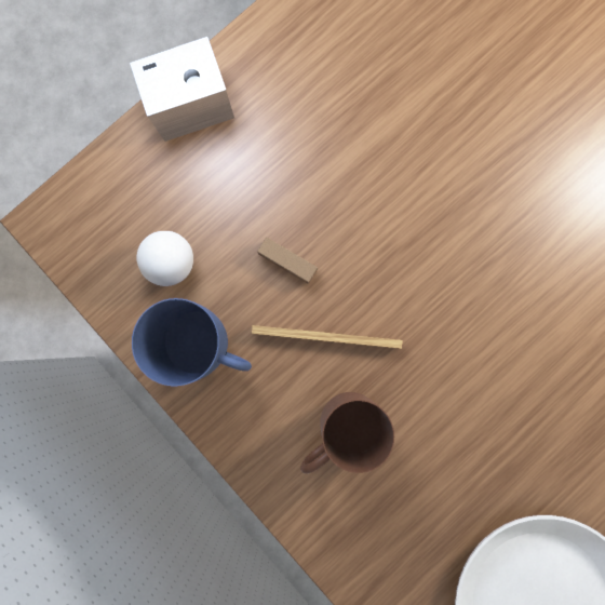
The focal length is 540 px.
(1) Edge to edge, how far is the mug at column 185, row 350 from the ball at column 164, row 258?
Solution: 29 mm
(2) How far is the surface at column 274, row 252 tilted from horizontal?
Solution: 0 degrees
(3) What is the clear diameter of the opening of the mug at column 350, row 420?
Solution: 74 mm
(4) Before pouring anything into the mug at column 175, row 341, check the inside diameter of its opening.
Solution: 90 mm
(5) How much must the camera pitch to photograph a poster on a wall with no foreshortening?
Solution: 85 degrees
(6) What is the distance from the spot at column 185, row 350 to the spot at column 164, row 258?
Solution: 123 mm
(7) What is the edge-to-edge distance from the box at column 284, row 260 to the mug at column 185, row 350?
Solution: 93 mm
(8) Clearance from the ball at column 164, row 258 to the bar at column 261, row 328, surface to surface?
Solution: 99 mm
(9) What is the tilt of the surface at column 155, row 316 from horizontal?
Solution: 88 degrees
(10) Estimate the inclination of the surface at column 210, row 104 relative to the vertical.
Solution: 0 degrees
